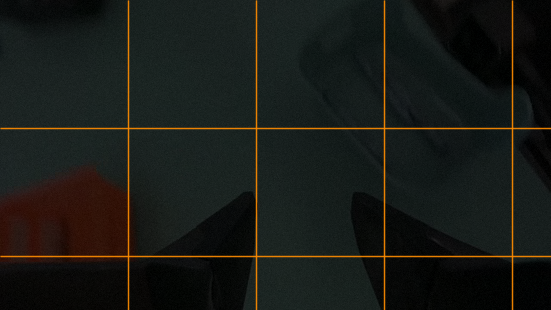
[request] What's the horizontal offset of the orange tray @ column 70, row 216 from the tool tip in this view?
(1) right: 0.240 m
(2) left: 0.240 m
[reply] 2
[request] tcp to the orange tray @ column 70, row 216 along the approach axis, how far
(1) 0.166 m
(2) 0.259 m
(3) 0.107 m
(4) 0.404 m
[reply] 1
